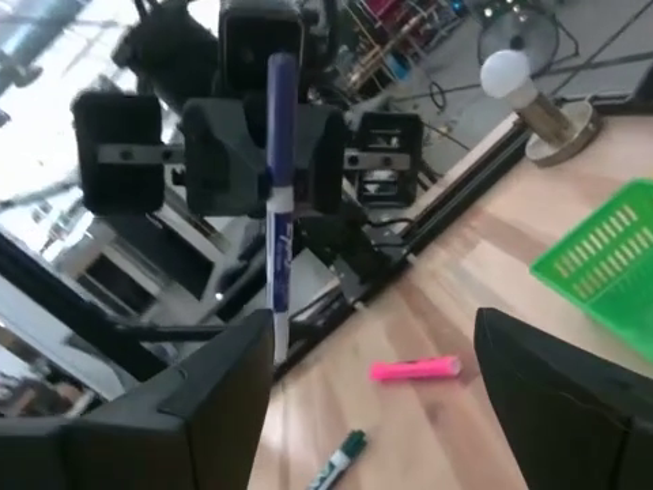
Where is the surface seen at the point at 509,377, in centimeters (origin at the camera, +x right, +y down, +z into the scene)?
(3.7, 2.7, 8.7)

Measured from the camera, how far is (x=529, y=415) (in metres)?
0.08

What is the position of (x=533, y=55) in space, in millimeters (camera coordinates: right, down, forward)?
(1544, -1411, 3242)

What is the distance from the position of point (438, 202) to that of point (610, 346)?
0.41 m

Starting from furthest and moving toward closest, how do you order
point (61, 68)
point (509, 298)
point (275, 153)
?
point (61, 68) > point (509, 298) > point (275, 153)

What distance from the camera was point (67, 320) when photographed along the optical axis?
0.63m

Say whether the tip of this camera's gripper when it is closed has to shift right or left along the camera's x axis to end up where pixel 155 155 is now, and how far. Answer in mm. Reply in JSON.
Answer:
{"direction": "left", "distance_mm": 101}

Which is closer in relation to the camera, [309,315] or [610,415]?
[610,415]

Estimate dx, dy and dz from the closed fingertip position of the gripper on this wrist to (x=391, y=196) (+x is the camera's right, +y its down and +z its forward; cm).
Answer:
(2.9, -4.9, 16.7)

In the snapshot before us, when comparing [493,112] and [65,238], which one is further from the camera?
[65,238]

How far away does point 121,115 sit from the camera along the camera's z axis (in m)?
0.23

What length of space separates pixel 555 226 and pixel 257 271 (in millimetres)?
791

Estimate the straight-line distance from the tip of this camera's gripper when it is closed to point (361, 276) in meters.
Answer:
0.57

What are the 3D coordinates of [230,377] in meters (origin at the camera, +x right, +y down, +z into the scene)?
(-0.016, 0.022, 0.074)

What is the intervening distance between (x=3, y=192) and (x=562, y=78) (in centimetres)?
447.3

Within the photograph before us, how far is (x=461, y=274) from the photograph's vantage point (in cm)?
54.4

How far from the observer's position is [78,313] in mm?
637

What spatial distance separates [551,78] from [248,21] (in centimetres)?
351.9

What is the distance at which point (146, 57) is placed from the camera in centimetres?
28.6

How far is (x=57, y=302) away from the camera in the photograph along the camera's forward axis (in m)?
0.63

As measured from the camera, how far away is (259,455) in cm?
58.2

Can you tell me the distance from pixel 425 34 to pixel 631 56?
2461mm

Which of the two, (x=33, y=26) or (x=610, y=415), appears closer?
(x=610, y=415)

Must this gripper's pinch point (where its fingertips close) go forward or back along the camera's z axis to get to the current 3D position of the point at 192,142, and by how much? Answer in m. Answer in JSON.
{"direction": "forward", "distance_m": 0.112}

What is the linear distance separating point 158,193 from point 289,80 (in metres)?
0.12

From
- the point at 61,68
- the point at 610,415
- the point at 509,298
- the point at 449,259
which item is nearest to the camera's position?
the point at 610,415

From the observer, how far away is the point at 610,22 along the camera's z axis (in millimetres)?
3090
